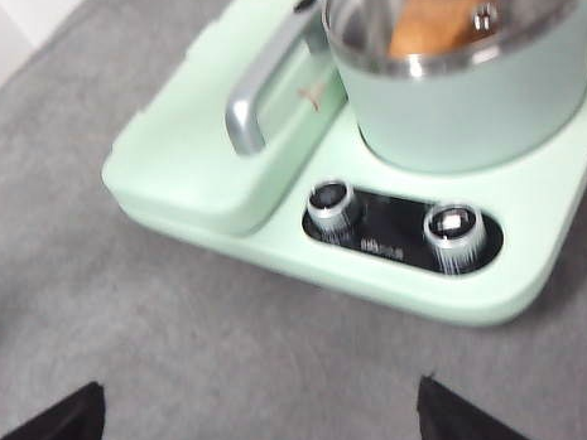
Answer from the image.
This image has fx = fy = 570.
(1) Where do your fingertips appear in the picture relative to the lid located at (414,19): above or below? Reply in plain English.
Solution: The fingertips appear below the lid located at (414,19) in the picture.
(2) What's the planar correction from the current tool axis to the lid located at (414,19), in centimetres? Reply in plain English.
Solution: I'd say 9.3 cm to the right and 8.5 cm up.
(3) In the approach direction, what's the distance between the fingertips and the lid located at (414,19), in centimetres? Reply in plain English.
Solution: About 27.2 cm.
